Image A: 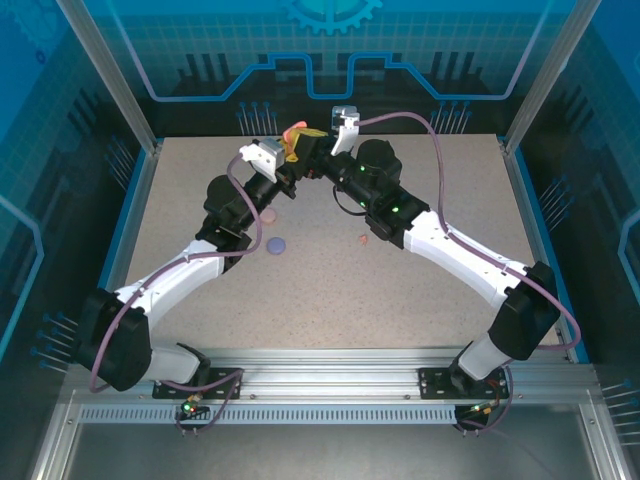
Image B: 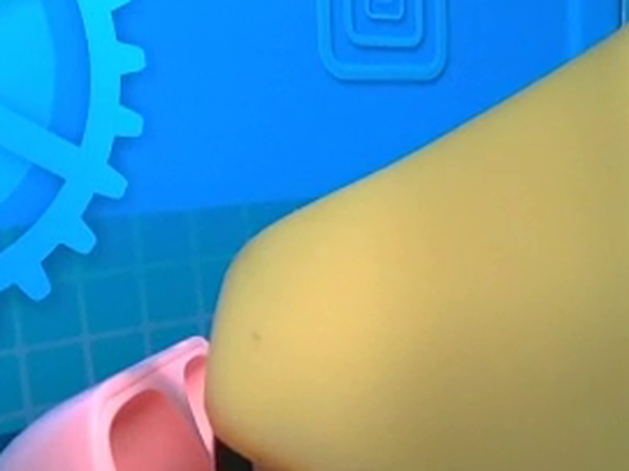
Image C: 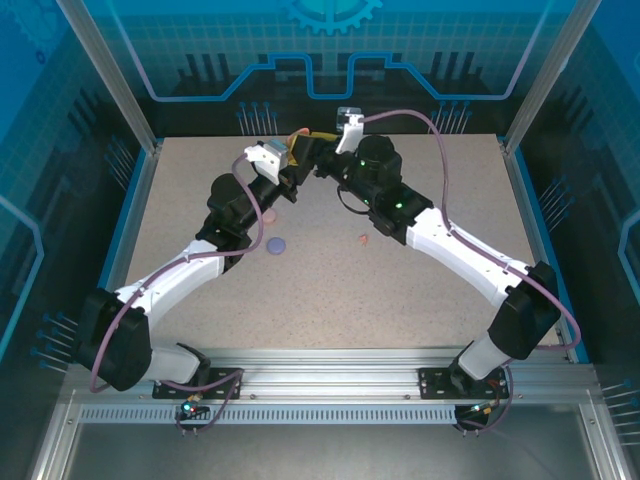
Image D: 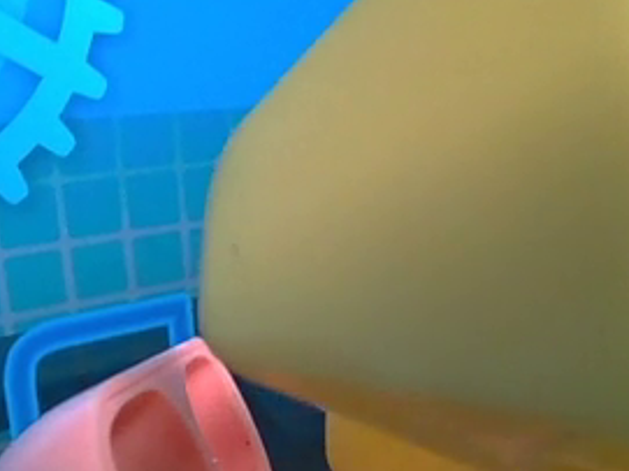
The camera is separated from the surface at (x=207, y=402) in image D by 0.092 m.
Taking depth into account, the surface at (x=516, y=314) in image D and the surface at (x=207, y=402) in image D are 0.064 m apart.
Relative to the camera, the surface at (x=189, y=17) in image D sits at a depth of 0.536 m.
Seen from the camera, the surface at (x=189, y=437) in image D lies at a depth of 0.079 m.
